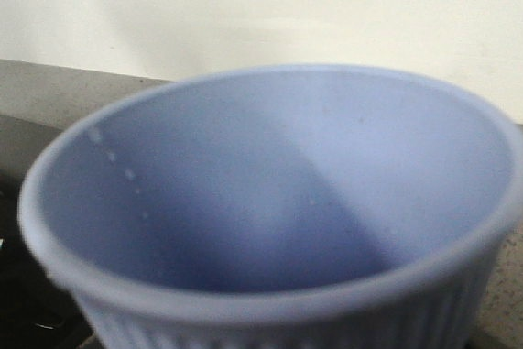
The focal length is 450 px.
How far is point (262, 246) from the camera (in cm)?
12.8
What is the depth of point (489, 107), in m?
0.085
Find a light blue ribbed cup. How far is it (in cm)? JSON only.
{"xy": [273, 238], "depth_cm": 12.7}
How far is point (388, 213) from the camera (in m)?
0.112
